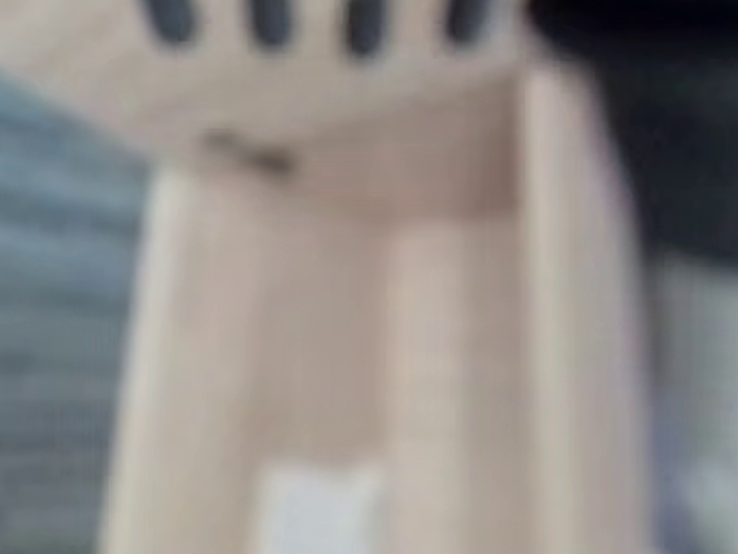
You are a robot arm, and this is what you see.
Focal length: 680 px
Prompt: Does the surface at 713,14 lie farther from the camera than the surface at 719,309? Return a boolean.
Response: False

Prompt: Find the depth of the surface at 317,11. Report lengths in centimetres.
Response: 36.6 centimetres.

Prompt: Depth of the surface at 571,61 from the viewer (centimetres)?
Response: 7.7 centimetres.

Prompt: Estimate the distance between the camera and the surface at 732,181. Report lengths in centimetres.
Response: 7.7 centimetres.

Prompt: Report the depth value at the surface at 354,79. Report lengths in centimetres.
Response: 42.2 centimetres.

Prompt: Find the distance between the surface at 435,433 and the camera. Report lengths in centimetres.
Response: 60.1 centimetres.

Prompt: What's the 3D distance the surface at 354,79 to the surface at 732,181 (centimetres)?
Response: 36.7 centimetres.

